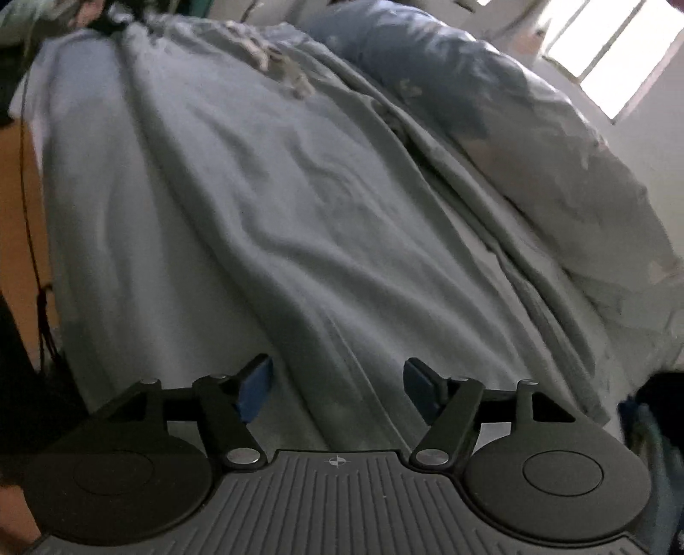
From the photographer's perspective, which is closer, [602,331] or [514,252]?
[514,252]

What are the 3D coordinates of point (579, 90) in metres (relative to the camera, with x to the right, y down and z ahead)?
(0.964, -0.776, 0.814)

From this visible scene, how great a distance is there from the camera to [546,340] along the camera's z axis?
0.333 m

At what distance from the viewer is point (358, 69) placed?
679 mm

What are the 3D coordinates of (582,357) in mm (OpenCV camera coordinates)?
(375, 112, 376)

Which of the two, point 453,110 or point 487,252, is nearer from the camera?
point 487,252

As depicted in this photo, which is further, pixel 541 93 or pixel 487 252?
pixel 541 93

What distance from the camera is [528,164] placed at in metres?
0.550

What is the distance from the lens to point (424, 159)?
41.7 centimetres

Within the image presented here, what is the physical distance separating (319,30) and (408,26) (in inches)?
10.42

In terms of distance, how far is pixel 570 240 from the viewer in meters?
0.551

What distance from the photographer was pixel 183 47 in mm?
334

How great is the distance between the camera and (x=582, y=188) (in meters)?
0.518

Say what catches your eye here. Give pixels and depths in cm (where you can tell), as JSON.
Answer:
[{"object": "bright window", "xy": [620, 56]}, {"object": "blue patterned duvet", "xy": [492, 107], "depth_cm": 55.8}]

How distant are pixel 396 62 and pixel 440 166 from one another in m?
0.434

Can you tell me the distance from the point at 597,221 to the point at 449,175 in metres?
0.436

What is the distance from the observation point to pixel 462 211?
399mm

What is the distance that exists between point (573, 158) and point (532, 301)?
42.1 centimetres
